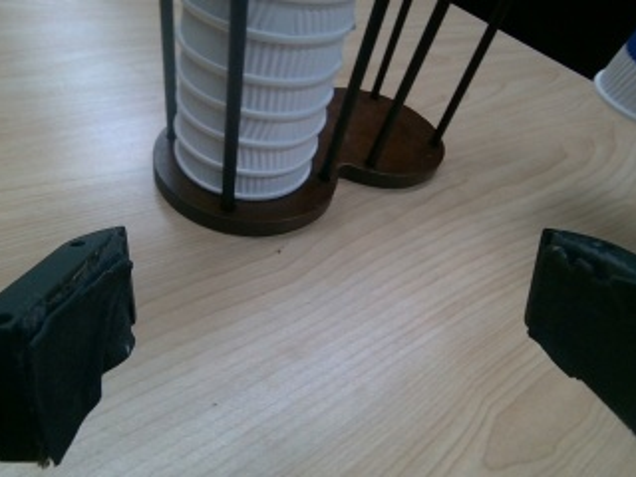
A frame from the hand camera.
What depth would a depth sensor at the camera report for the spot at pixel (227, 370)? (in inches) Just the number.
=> 6.8
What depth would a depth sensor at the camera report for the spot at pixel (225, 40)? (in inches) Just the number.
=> 6.7
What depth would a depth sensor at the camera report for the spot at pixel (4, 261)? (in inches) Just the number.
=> 7.0
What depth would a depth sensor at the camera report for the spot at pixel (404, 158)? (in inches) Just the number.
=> 11.5
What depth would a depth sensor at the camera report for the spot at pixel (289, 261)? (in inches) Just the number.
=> 8.7
